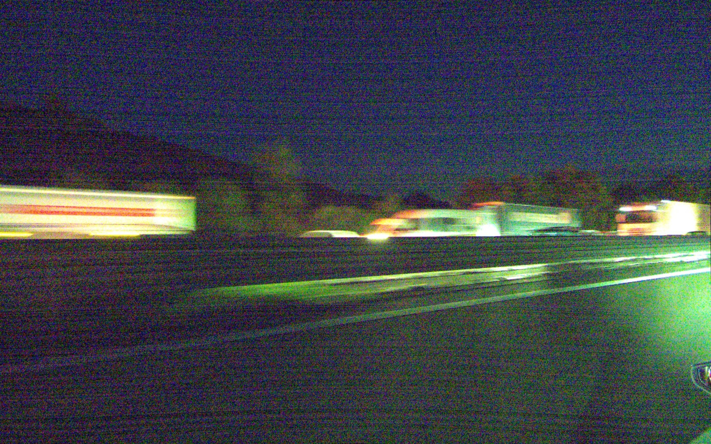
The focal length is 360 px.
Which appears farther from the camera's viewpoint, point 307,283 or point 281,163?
point 281,163

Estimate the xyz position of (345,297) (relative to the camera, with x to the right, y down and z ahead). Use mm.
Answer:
(-240, 1300, 6777)

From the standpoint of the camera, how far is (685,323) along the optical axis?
5.76m

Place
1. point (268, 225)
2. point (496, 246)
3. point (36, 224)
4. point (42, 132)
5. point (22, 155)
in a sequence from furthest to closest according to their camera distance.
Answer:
point (42, 132)
point (22, 155)
point (268, 225)
point (36, 224)
point (496, 246)

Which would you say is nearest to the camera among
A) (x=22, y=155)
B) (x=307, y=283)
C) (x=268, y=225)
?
(x=307, y=283)

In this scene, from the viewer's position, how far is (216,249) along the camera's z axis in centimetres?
594

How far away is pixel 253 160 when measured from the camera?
3605 cm

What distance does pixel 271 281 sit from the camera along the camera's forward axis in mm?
6400

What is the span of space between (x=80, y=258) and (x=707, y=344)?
8.43m

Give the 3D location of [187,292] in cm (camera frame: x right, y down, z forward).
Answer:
(-267, 102, 573)

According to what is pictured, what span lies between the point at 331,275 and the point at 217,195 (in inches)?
1020

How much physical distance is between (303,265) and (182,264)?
2.02 meters

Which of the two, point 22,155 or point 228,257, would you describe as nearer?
point 228,257

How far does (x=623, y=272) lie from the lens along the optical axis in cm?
1169

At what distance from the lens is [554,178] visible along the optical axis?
55522 millimetres

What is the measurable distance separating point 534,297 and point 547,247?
12.9 feet

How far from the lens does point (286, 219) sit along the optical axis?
3286 centimetres

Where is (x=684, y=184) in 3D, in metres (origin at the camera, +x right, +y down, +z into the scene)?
(68.63, -8.22, 76.71)

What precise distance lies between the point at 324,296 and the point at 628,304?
5835 mm

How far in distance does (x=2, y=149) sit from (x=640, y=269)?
70.4 m

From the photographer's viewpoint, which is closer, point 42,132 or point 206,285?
point 206,285

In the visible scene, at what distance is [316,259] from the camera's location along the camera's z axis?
271 inches

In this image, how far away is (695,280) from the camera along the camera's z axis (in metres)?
10.4
